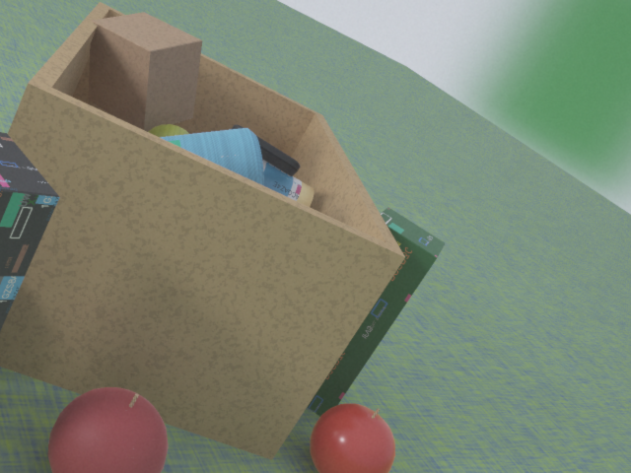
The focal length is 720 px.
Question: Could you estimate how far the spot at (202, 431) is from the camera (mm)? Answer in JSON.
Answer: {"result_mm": 607}

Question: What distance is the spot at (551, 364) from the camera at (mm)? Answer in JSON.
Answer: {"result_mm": 1273}

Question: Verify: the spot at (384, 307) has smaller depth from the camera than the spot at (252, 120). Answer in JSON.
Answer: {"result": true}

